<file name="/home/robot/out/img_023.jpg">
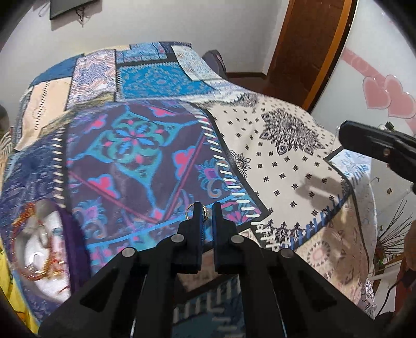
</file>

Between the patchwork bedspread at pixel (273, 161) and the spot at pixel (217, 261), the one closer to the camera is the spot at pixel (217, 261).
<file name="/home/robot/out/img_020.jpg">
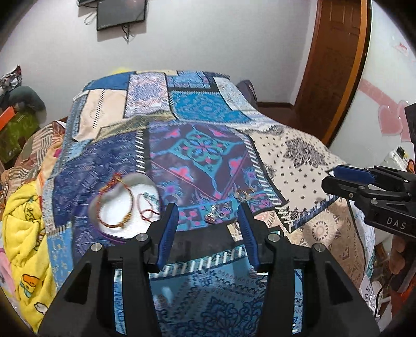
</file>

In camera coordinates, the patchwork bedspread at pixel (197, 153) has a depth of 26.6cm.
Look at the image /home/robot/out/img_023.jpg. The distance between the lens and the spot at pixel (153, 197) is 14.9cm.
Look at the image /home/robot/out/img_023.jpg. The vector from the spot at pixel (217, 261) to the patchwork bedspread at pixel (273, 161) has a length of 15.2cm.
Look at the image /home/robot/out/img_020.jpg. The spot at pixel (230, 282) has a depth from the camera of 14.3cm.
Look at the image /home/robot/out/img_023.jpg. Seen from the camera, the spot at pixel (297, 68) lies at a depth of 132.8cm.
